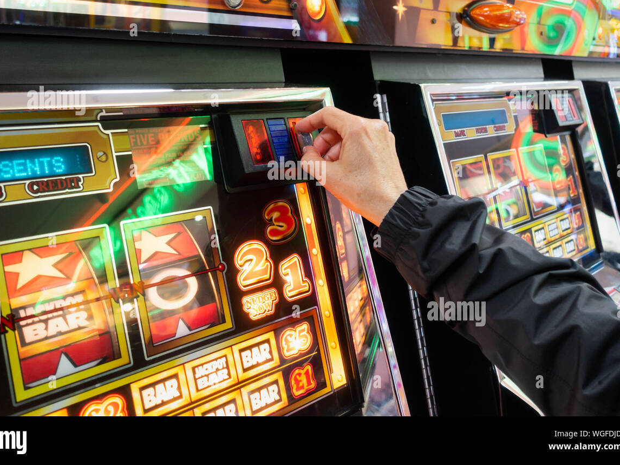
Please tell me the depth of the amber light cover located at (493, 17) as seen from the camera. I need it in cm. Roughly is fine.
Depth: 124 centimetres.

